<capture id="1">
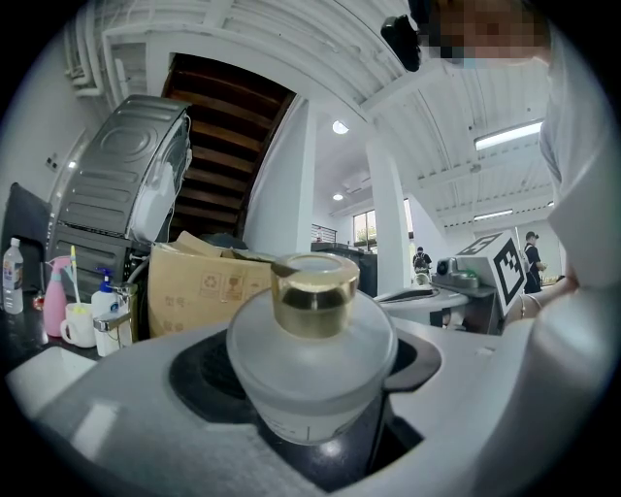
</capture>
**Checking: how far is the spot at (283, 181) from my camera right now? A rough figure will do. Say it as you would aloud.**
One hundred fifteen centimetres

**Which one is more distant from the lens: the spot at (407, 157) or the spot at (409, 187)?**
The spot at (409, 187)

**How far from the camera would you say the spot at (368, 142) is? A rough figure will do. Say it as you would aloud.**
One hundred fifty-two centimetres

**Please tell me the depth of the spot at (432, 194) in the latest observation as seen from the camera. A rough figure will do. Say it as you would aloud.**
Two hundred seventy-eight centimetres

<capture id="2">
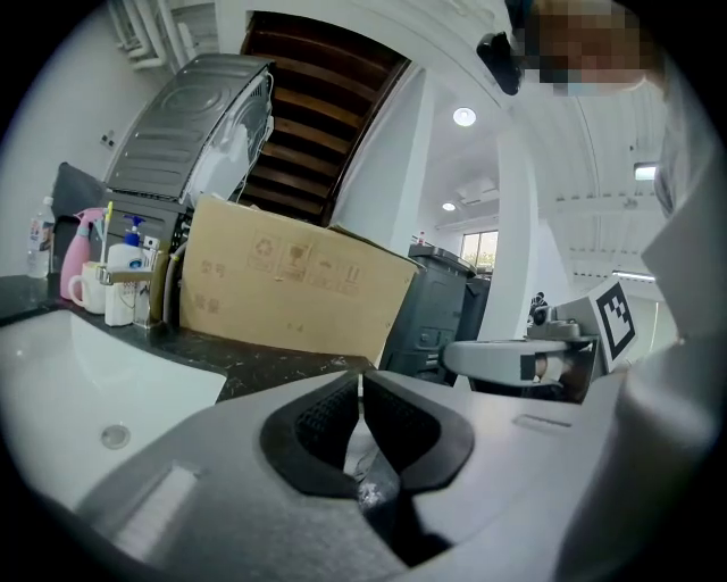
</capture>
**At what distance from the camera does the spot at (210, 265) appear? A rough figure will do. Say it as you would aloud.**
Twenty-seven centimetres

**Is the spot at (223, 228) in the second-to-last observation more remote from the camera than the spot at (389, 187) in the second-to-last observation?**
Yes

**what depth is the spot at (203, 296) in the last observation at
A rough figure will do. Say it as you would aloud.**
Twenty-seven centimetres

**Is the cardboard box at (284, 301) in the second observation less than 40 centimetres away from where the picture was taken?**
Yes

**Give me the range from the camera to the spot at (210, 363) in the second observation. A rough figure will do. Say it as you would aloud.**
Twenty-one centimetres

